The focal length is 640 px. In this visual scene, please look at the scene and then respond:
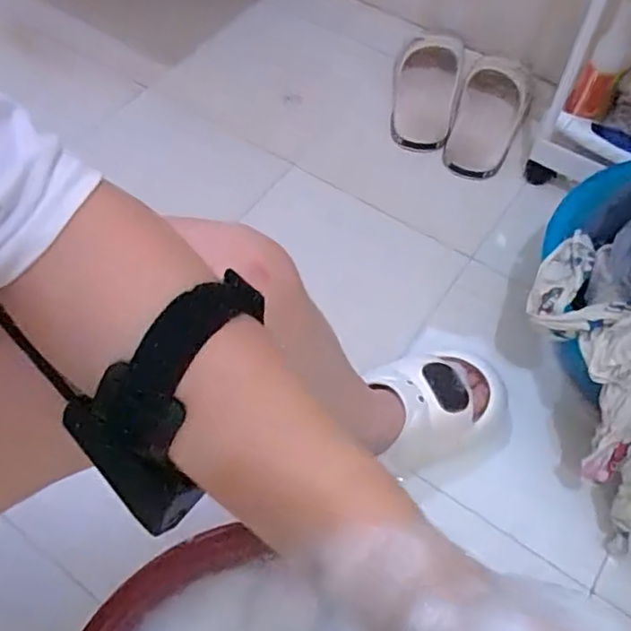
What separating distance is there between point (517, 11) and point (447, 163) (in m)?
0.401

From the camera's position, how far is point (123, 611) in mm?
555

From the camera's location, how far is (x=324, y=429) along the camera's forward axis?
230 mm

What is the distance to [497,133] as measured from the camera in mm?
939

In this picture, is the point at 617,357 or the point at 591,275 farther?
the point at 591,275

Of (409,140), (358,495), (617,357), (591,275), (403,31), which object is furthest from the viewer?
(403,31)

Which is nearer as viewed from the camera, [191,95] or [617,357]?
[617,357]

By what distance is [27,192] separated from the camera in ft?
0.805

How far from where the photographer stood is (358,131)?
3.218 ft

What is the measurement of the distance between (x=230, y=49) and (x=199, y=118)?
0.180 meters

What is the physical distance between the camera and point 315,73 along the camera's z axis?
1084 millimetres

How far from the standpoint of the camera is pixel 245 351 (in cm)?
24.1

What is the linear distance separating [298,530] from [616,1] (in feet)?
2.782

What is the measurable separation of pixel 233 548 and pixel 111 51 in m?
0.863

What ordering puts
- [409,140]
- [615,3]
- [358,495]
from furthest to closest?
[409,140], [615,3], [358,495]

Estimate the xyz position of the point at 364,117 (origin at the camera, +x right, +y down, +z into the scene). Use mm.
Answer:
(75, -304, 986)

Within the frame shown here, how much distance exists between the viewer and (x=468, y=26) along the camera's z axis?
1.209m

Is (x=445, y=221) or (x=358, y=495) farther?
(x=445, y=221)

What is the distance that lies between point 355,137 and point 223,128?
222 mm

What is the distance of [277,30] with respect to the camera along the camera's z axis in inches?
45.12

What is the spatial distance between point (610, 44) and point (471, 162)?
23.5 cm

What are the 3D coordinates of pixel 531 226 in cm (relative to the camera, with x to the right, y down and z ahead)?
(29.2, -12.0, 86.6)

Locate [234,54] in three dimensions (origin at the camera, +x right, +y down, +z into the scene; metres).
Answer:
(-0.143, -0.459, 1.128)
